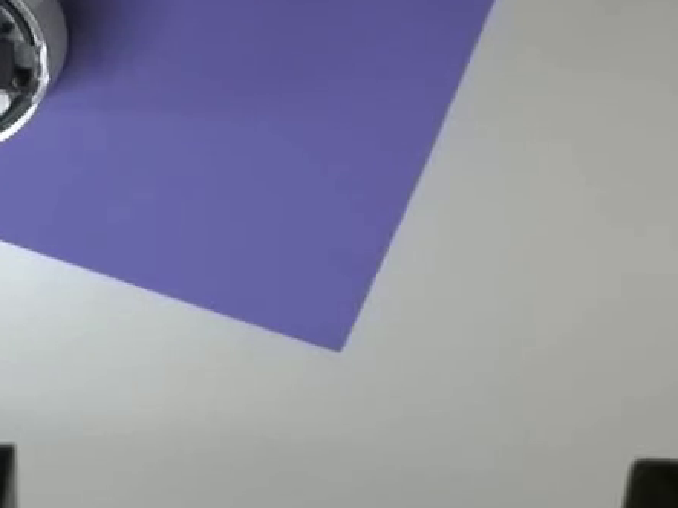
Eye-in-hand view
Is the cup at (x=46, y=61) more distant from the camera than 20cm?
Yes
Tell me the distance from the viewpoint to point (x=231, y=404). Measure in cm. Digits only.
71.6
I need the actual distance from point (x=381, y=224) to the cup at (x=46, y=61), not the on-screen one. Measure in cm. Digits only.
23.6
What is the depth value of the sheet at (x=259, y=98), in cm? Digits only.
66.0
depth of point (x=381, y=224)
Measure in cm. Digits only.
69.0
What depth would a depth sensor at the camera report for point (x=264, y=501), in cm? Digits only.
74.0
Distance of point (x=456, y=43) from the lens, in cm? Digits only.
66.5
